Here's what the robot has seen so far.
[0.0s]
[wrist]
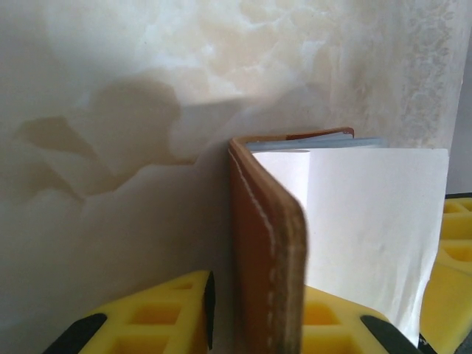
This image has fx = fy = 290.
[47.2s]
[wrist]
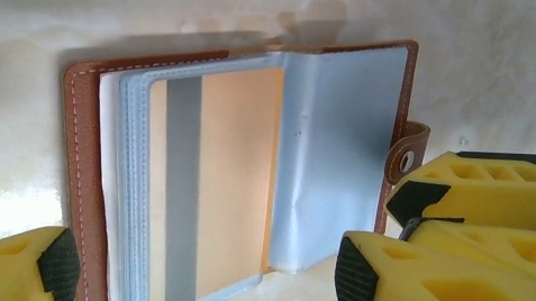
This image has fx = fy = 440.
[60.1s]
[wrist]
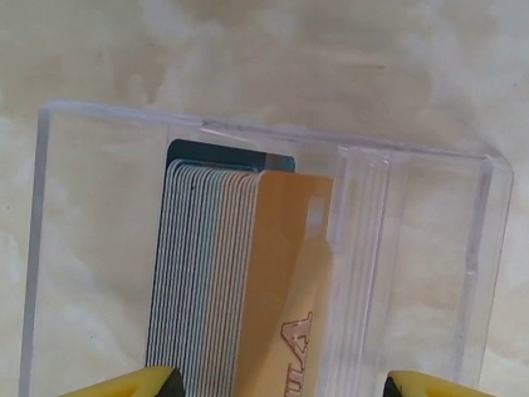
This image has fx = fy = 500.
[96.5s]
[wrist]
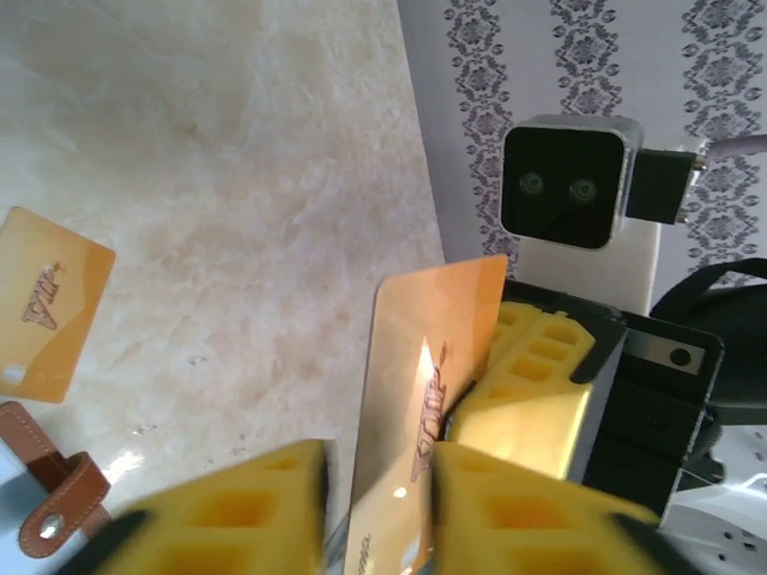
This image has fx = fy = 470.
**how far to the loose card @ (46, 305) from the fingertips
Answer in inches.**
8.6 inches

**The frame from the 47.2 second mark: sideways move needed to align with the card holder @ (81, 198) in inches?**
1.5 inches left

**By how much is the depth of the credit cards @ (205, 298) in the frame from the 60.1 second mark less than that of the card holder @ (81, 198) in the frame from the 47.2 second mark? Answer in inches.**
1.8 inches

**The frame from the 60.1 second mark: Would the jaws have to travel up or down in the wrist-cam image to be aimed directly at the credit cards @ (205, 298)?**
up

